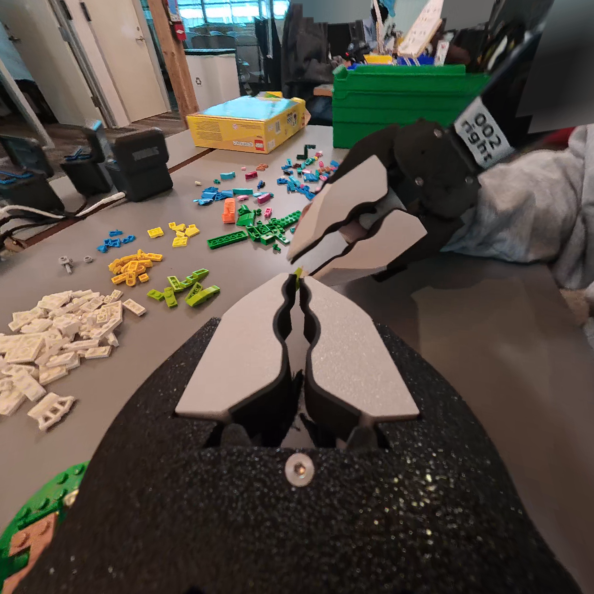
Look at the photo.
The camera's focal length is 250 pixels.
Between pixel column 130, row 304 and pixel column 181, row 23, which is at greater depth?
pixel column 181, row 23
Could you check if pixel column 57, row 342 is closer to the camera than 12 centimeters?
no
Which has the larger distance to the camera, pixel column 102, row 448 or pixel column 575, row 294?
pixel column 575, row 294
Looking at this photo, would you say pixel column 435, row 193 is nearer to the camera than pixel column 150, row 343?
yes
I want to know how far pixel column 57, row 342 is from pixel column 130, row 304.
approx. 5.5 centimeters
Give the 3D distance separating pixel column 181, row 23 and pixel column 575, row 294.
approx. 396.1 centimeters
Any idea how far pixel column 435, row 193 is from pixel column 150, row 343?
approx. 24.3 centimeters
